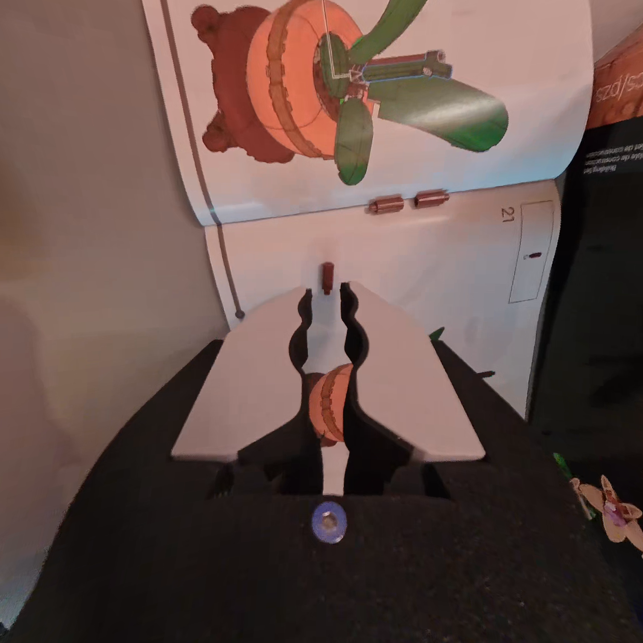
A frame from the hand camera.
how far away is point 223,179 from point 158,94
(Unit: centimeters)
3.8
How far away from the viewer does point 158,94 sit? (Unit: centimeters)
12.2
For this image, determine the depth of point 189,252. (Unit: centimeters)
14.6
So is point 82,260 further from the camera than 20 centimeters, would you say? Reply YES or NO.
NO
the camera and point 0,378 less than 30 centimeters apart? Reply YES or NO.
YES
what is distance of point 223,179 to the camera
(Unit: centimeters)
13.5
